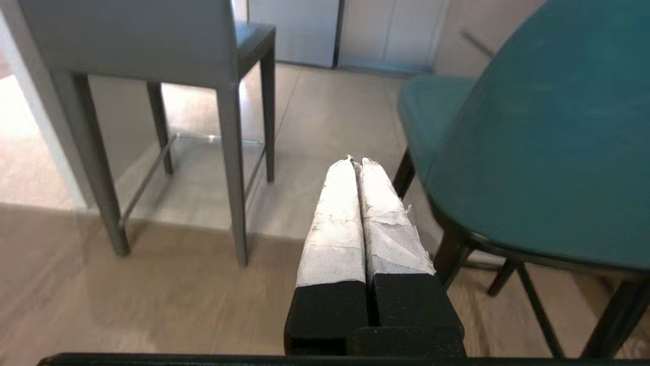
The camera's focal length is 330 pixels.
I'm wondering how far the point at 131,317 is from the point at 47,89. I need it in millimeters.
646
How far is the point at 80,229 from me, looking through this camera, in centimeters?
100.9
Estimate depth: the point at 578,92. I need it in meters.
0.231
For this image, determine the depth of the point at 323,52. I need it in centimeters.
238.5
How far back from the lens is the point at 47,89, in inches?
34.2
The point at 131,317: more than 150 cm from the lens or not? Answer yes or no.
No.
